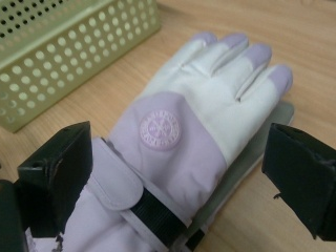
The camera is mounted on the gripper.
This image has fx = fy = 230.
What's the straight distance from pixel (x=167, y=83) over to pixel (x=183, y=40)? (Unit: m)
Just about 0.18 metres.
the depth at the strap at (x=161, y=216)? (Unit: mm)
128 millimetres, roughly.
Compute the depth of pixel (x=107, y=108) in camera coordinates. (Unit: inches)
Pixel (x=107, y=108) sits about 11 inches away.
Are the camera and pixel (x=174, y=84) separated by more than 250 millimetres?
No
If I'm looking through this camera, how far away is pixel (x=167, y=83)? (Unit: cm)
It's roughly 18 centimetres from the lens.
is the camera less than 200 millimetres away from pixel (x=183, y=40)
No
